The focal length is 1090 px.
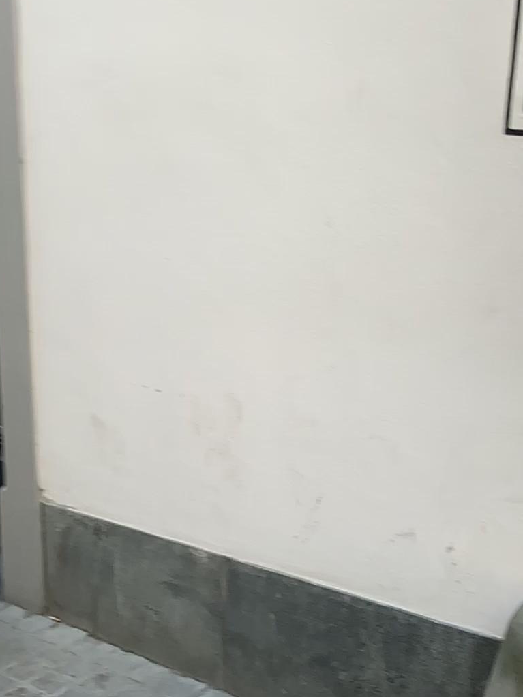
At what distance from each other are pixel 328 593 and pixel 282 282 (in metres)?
0.63

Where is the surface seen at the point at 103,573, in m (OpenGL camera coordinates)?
(-0.39, -0.56, -2.67)

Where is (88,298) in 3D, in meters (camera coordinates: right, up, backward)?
(-0.40, 0.12, -2.53)

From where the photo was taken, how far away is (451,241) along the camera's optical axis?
1.88 m

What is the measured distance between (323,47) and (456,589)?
3.27ft

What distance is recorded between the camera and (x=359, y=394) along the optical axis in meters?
2.06

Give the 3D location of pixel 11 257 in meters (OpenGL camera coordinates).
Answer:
(-0.61, 0.23, -2.66)

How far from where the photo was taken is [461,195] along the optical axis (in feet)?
6.07

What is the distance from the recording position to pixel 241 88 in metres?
2.11

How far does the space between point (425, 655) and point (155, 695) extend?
72 centimetres

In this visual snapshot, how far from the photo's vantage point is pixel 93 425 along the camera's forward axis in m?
2.60

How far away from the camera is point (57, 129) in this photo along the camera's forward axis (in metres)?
2.50

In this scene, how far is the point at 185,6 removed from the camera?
7.12 ft

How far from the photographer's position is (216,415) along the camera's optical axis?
7.57 ft

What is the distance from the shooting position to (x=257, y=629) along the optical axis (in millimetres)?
2334
